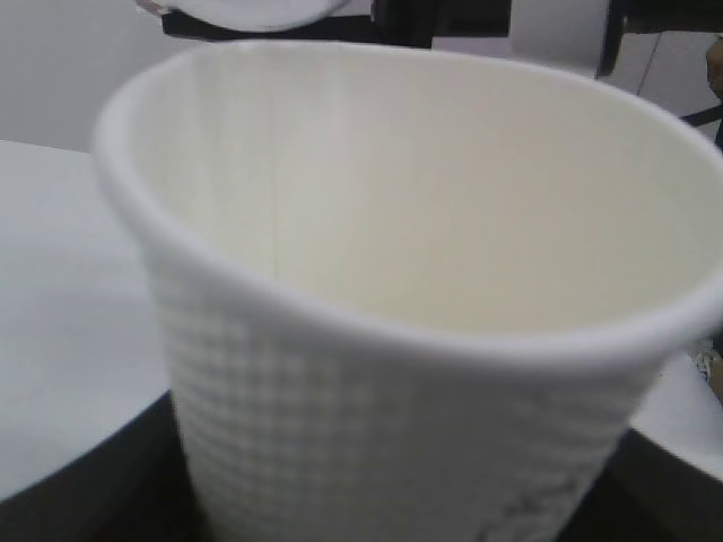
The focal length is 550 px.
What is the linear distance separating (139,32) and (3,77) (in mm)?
143

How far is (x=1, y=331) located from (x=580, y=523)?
0.301 metres

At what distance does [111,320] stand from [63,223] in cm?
12.3

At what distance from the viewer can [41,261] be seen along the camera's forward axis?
13.57 inches

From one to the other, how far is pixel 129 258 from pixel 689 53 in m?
0.658

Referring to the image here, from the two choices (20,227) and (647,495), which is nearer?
(647,495)

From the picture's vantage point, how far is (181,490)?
7.8 centimetres

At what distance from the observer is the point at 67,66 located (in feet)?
1.857

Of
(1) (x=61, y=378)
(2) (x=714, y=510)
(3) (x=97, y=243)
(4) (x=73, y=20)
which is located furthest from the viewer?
(4) (x=73, y=20)

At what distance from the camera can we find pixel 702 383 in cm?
33.4

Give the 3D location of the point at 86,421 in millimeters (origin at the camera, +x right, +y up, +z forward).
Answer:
(-120, -73, 244)

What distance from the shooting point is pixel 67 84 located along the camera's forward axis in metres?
0.575

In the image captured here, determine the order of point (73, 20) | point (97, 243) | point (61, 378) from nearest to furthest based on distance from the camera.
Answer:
1. point (61, 378)
2. point (97, 243)
3. point (73, 20)

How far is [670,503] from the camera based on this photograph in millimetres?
63

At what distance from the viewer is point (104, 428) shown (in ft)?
0.794

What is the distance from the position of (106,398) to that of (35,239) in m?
0.163

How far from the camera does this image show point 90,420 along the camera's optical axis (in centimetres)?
24.5

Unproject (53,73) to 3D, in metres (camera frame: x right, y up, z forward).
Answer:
(-0.312, 0.181, 0.568)

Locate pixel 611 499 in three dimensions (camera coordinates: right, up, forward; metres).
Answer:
(0.030, -0.030, 0.067)

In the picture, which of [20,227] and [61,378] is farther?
[20,227]

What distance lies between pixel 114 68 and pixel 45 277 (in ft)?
1.068

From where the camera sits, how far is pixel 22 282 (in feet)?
1.060

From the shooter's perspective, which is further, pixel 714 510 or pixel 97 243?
pixel 97 243
